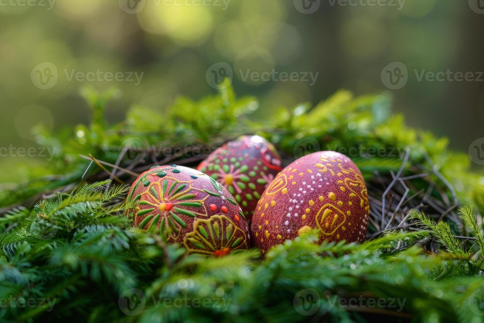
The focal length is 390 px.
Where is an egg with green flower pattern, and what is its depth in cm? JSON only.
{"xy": [244, 169], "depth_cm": 21.5}
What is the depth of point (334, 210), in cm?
17.5
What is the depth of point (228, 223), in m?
0.17
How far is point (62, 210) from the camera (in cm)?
15.0
